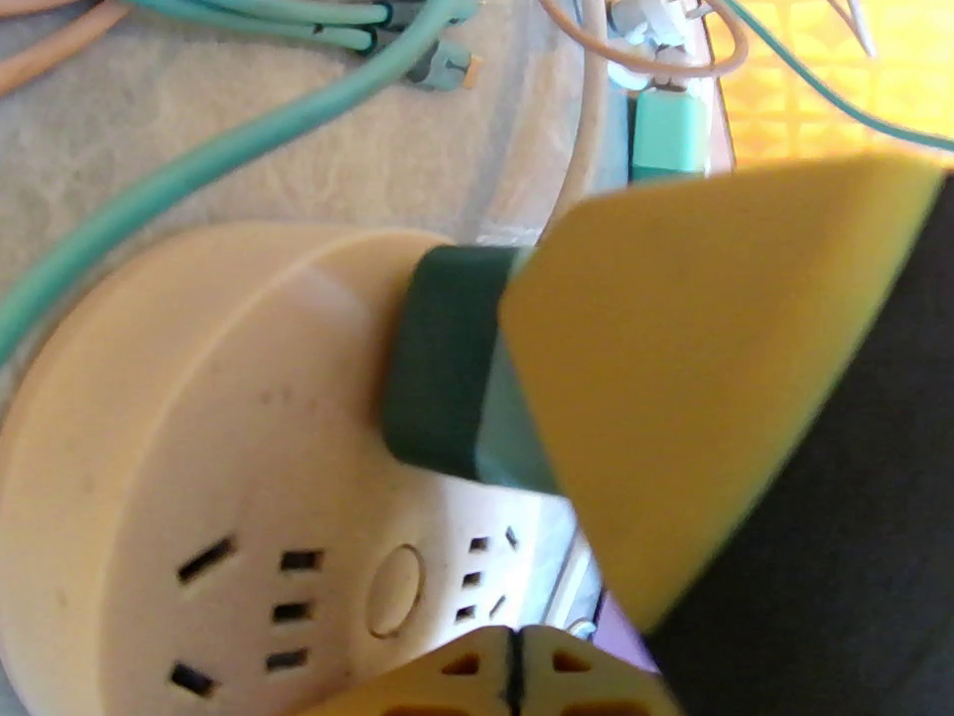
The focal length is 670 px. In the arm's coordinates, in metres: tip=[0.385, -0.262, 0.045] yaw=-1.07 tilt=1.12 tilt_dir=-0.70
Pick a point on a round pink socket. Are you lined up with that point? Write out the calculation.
Round pink socket: pixel (187, 453)
Where the gripper would land, going straight down: (442, 613)
Offset right in the picture ≈ -0.041 m
Offset up in the picture ≈ 0.038 m
Picture right, in the arm's axes = (cos(yaw), sin(yaw)) = (cos(-1.07), sin(-1.07)) = (0.480, -0.877)
Picture up, in the arm's axes = (-sin(yaw), cos(yaw)) = (0.877, 0.480)
Move = offset right × picture right + offset up × picture up = -0.041 × (0.480, -0.877) + 0.038 × (0.877, 0.480) = (0.014, 0.054) m
Goal = tip + move = (0.385, -0.262) + (0.014, 0.054) = (0.399, -0.208) m
Length of the move = √(0.014² + 0.054²) = 0.056 m
Lined up (within 0.02 m)? 0.056 ≥ 0.02, so no
